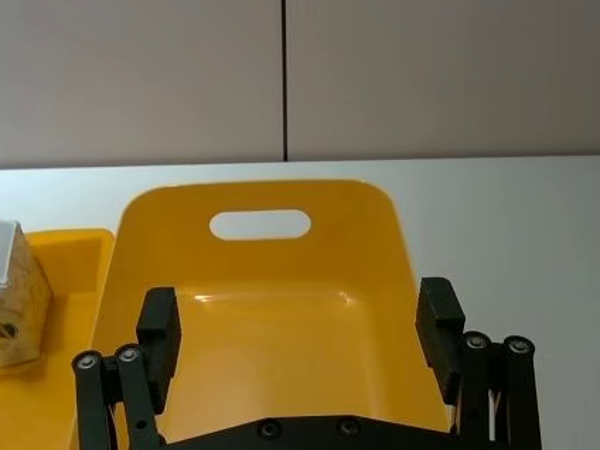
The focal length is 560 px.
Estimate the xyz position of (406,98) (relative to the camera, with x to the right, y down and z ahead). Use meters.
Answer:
(0.109, -0.129, 0.578)

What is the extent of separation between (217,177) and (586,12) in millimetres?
393

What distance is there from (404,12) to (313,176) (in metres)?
0.200

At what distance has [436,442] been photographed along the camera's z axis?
119mm

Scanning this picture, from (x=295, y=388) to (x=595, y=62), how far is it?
0.421 metres

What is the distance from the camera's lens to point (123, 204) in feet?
1.949

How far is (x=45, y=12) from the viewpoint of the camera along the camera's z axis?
0.500 metres

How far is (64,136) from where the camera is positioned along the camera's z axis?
0.603m

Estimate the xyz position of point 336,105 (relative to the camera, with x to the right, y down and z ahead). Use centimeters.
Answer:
(3.7, -12.4, 58.6)

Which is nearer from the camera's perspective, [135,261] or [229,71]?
[135,261]

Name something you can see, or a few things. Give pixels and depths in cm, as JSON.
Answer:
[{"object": "small white-grey carton", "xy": [7, 296], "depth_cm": 39.9}, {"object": "basket", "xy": [259, 225], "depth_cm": 57.5}]

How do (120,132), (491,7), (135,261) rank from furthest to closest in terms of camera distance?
1. (120,132)
2. (491,7)
3. (135,261)

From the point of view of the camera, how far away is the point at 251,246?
47.9 centimetres

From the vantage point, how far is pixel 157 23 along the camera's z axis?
51.1 cm

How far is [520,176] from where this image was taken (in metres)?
0.648

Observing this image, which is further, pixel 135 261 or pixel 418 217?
pixel 418 217

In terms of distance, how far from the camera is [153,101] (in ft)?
1.884

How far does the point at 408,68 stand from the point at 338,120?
91 millimetres
